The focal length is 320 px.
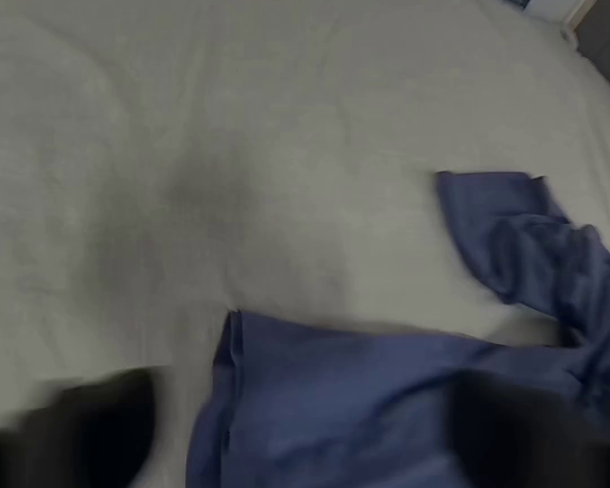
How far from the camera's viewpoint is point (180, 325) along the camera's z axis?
16.9cm

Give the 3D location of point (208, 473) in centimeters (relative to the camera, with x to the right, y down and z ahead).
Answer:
(-4.9, 12.1, 13.7)

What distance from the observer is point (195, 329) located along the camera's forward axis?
0.170m

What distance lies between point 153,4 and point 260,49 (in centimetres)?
15.7

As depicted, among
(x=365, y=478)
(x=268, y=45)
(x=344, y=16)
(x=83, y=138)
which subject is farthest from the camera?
(x=344, y=16)

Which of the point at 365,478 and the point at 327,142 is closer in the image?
the point at 365,478

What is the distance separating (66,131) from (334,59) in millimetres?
258

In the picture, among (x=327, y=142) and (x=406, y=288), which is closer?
(x=406, y=288)

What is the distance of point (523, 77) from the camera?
410 mm

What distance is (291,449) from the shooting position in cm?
15.3

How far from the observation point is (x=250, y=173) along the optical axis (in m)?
0.216

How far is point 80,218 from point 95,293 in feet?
0.170

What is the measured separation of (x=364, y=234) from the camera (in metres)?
0.219

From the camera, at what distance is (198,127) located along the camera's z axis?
220mm

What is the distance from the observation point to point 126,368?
0.152 metres

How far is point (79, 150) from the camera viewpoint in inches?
7.46

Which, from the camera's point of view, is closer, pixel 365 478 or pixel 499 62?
pixel 365 478

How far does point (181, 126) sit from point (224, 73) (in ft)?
0.239

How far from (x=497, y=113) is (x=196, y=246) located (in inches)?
14.65

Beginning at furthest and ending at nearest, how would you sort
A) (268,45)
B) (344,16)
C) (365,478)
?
(344,16)
(268,45)
(365,478)

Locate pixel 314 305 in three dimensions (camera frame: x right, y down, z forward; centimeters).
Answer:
(0.6, 3.7, 19.2)

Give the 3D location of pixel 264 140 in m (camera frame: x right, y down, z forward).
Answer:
(-0.030, -0.076, 0.229)

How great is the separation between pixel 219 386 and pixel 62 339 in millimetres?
97
